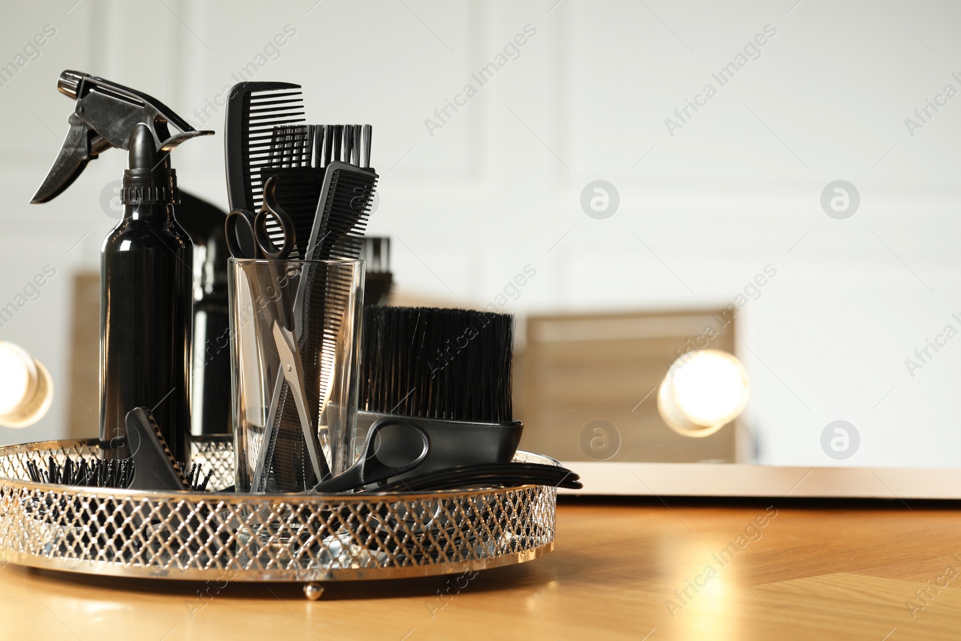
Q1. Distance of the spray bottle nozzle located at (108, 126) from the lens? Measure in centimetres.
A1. 75.9 centimetres

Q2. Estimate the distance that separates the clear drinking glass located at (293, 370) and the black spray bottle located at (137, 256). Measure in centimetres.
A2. 14.1 centimetres

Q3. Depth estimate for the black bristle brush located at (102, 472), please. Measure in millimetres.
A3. 701 millimetres

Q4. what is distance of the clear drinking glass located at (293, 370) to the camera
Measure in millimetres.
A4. 664 millimetres

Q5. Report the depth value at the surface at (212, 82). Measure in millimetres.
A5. 1013 millimetres

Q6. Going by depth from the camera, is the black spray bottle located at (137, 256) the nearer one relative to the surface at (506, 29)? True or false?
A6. True

